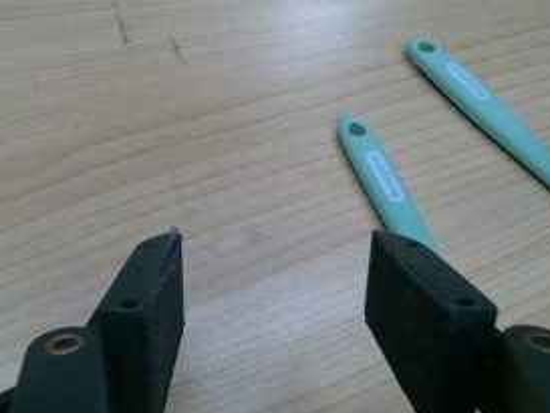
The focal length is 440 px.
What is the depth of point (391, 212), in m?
0.16
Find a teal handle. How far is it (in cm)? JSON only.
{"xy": [375, 170], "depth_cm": 16.6}
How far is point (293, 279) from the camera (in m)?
0.15
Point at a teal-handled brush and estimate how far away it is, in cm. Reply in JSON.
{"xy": [458, 83], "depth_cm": 19.0}
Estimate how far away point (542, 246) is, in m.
0.17
